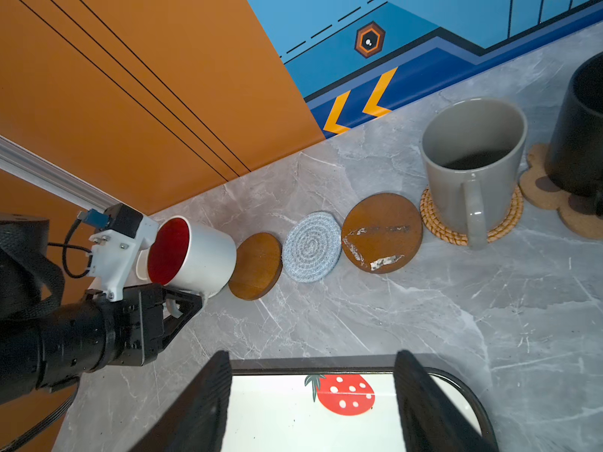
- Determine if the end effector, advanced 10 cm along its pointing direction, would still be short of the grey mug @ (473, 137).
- yes
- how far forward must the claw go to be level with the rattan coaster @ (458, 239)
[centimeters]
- 19.0 cm
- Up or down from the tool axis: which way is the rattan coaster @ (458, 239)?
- down
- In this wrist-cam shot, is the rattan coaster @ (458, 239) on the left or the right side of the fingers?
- right
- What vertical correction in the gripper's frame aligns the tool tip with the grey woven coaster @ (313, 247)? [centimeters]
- down by 12.3 cm
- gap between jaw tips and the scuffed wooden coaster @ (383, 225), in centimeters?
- 26.7 cm
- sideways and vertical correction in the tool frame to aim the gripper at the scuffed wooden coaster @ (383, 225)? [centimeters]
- right by 9.4 cm, then down by 7.3 cm
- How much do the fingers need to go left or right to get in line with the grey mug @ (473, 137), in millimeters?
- right by 161 mm
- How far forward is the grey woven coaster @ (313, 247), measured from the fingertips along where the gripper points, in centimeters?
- 26.6 cm
